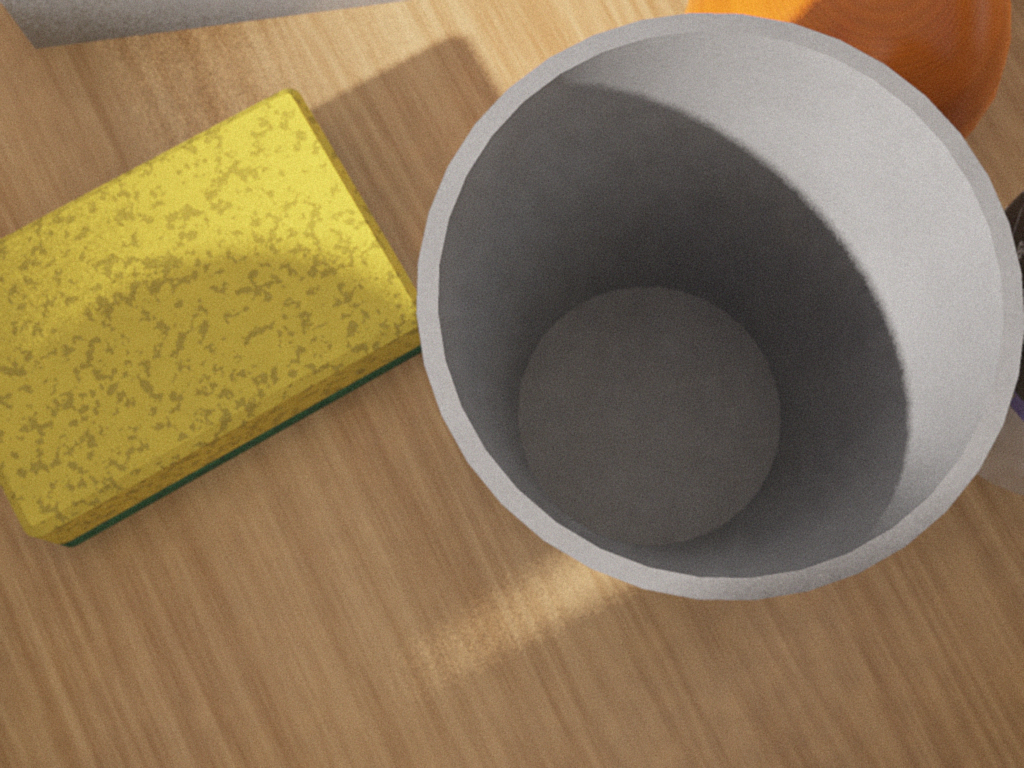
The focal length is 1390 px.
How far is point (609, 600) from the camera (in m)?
0.285
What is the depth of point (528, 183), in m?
0.227
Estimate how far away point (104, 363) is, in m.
0.269
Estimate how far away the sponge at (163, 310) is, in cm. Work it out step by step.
True size ≈ 6.0 cm
Edge pixels: (96, 189), (243, 452)
Apparent size = √((243 − 96)² + (452 − 189)²) = 301 px
Depth = focal length × true size ÷ apparent size = 1390 × 6.0 ÷ 301 = 27.7 cm
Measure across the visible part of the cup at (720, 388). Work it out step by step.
True size ≈ 8.6 cm
Edge pixels: (720, 13), (720, 599)
Apparent size = 599 − 13 = 586 px
